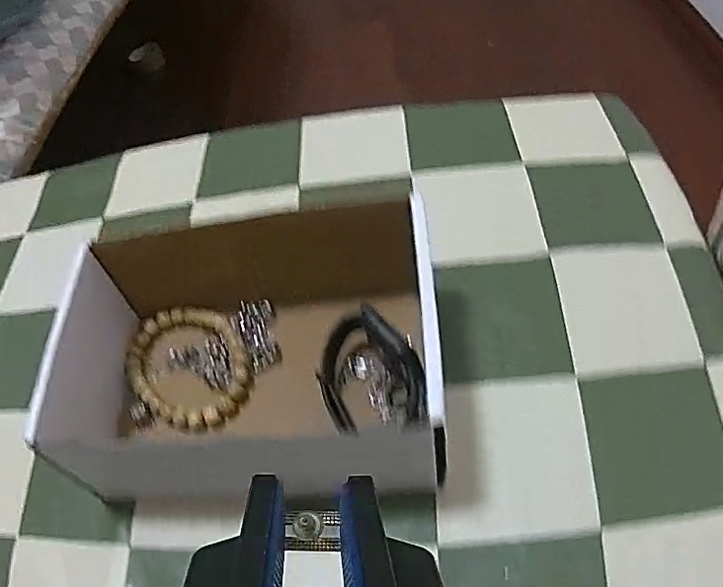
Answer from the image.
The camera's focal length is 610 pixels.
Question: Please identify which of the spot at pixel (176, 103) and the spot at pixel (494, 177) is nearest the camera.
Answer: spot at pixel (494, 177)

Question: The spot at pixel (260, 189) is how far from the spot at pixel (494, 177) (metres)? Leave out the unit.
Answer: 0.161

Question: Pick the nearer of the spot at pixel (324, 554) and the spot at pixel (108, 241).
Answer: spot at pixel (324, 554)

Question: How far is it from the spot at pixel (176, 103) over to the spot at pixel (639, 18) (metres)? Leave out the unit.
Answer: 1.205

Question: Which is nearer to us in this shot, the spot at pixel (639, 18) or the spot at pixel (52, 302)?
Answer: spot at pixel (52, 302)

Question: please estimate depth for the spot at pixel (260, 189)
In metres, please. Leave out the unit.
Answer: 0.421

